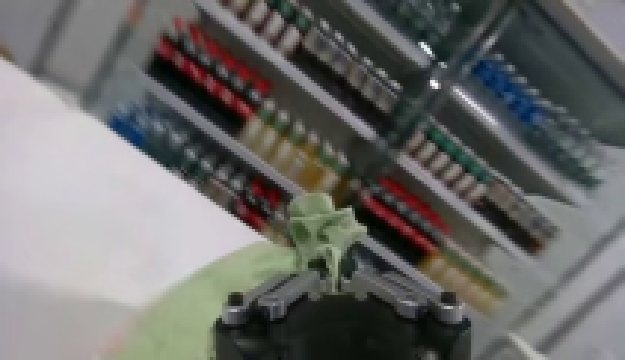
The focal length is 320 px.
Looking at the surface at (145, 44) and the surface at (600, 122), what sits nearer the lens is the surface at (145, 44).
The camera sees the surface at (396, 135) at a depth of 1.15m.
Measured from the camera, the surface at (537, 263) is 1.47m away.
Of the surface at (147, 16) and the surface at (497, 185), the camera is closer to the surface at (147, 16).
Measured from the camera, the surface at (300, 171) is 1.29m away.
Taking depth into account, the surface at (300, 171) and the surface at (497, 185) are 0.85m apart.
